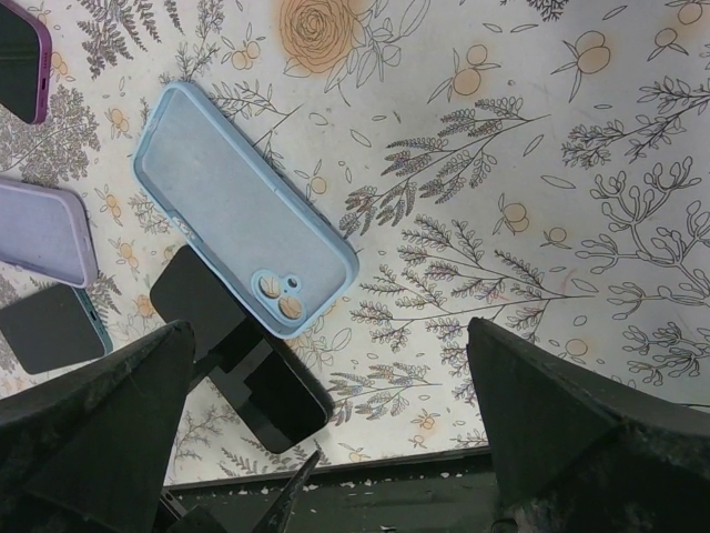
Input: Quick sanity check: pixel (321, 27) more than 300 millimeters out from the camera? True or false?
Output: false
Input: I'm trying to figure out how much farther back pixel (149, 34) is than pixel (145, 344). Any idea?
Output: The depth gap between pixel (145, 344) and the farther pixel (149, 34) is 151 millimeters.
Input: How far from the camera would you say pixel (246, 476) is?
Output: From the lens, pixel (246, 476) is about 373 millimeters away.
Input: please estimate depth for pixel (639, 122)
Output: Measured from the camera, pixel (639, 122) is 186 millimeters away.
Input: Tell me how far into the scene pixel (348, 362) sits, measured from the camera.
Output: In camera coordinates, pixel (348, 362) has a depth of 287 millimeters.
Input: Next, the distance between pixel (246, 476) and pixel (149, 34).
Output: The distance of pixel (246, 476) from pixel (149, 34) is about 318 millimeters.
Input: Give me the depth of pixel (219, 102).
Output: The camera is separated from pixel (219, 102) by 263 millimeters.
